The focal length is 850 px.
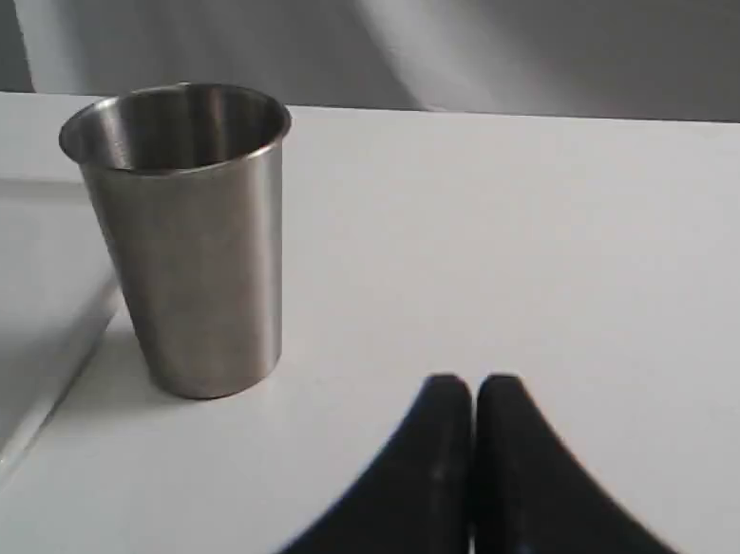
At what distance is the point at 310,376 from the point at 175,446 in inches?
2.67

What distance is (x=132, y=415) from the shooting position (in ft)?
1.257

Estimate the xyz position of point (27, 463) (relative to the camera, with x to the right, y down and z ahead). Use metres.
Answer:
(-0.135, 0.074, 0.361)

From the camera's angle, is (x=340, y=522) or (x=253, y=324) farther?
(x=253, y=324)

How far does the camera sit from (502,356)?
412mm

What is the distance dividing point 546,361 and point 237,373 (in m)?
0.145

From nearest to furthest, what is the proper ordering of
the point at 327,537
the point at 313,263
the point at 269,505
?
1. the point at 327,537
2. the point at 269,505
3. the point at 313,263

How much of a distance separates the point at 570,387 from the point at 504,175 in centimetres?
22.3

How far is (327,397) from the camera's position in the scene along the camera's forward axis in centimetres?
38.9

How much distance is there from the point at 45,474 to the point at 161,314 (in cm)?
7.5

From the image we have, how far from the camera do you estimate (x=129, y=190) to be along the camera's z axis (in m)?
0.327

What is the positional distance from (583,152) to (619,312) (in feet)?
0.669

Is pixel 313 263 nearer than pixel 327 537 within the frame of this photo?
No

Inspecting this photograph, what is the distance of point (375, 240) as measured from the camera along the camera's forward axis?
0.505 metres

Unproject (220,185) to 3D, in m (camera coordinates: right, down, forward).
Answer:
(-0.056, -0.035, 0.330)

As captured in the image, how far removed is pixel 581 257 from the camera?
485 mm

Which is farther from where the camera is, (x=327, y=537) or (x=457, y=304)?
(x=457, y=304)

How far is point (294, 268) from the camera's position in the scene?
480mm

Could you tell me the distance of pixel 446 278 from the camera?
0.470 meters

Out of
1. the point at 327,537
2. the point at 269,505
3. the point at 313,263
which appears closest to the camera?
the point at 327,537

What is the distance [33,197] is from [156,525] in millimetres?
292

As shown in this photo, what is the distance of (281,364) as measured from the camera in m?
0.409

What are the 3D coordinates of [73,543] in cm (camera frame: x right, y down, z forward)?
(-10.6, 9.6, 32.6)
